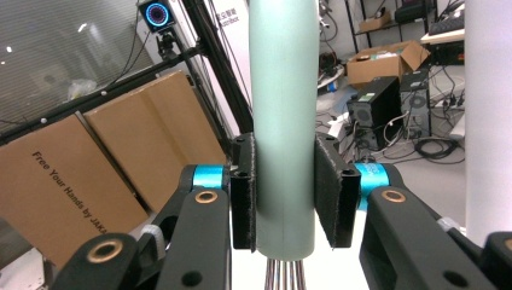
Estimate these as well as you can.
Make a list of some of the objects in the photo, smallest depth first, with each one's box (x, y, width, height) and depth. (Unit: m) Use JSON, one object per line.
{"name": "black computer tower", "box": [400, 69, 31, 69], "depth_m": 1.500}
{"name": "black computer tower", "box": [347, 76, 54, 51], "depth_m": 1.584}
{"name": "black computer tower", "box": [355, 124, 46, 27], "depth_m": 1.675}
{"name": "brown cardboard box", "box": [0, 116, 147, 152], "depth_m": 1.702}
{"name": "brown cardboard box", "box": [85, 72, 141, 139], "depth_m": 1.962}
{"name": "brown cardboard box", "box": [347, 41, 83, 46], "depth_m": 2.188}
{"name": "black metal shelf", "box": [345, 0, 92, 53], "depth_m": 2.339}
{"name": "brown cardboard box", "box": [359, 11, 32, 22], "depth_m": 2.672}

